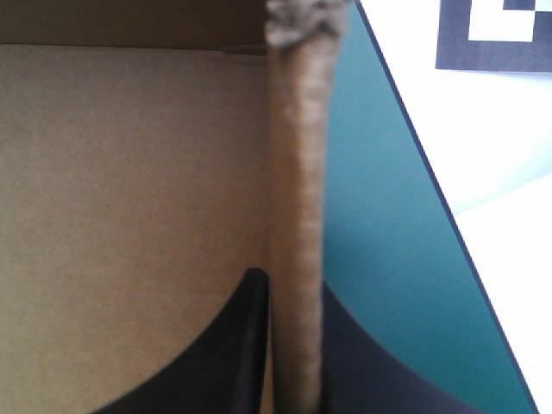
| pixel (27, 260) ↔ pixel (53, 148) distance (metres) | 0.045 |
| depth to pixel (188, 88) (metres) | 0.155 |
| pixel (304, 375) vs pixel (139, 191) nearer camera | pixel (304, 375) |
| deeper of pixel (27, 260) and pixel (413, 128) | pixel (413, 128) |
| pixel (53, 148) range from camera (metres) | 0.159 |
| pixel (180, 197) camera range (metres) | 0.161 |
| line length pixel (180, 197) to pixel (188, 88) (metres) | 0.041 |
